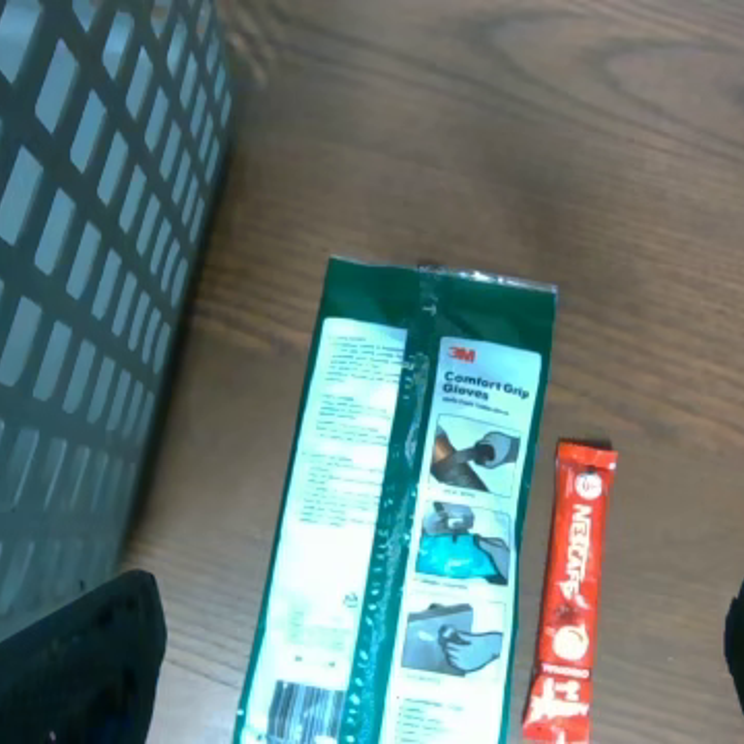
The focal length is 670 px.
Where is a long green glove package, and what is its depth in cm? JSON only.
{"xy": [383, 647], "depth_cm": 34.2}
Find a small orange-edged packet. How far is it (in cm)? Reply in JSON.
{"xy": [556, 716], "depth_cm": 34.4}
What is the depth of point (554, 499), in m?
0.376
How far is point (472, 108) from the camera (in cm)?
44.1
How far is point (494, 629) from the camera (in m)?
0.348
